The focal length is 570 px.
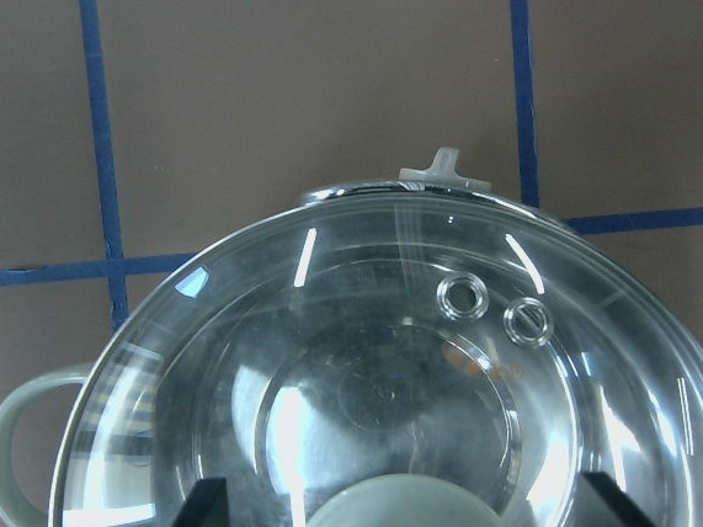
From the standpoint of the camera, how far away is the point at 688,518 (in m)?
0.198

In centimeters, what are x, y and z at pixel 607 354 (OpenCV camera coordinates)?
(9.5, 3.4, 21.0)

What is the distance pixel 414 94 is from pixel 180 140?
0.442 feet

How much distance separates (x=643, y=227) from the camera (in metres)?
0.318

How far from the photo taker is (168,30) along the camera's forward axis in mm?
322

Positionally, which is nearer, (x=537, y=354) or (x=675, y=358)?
(x=675, y=358)

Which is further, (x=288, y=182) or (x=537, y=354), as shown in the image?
(x=288, y=182)

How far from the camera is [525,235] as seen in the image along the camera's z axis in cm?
19.3

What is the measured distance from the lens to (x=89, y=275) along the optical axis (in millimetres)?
332

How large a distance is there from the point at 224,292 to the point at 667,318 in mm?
150

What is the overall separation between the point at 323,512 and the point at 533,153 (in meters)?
0.231

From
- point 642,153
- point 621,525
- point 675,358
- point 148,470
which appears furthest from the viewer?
point 642,153

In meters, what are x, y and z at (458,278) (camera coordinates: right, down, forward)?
(0.044, 0.006, 0.232)

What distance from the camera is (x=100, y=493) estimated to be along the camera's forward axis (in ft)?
0.666

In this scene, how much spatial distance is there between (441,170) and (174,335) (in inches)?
4.62

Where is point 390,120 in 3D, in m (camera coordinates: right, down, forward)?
(0.022, -0.081, 0.320)

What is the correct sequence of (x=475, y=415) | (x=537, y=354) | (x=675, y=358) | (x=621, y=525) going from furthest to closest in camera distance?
(x=475, y=415) → (x=537, y=354) → (x=675, y=358) → (x=621, y=525)

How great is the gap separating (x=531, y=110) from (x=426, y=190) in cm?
15.3

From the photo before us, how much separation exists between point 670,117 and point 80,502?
339 mm

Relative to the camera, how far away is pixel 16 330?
1.101 ft

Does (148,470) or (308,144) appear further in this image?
(308,144)

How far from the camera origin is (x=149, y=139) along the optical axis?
0.326 m

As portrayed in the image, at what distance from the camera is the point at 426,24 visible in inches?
12.48
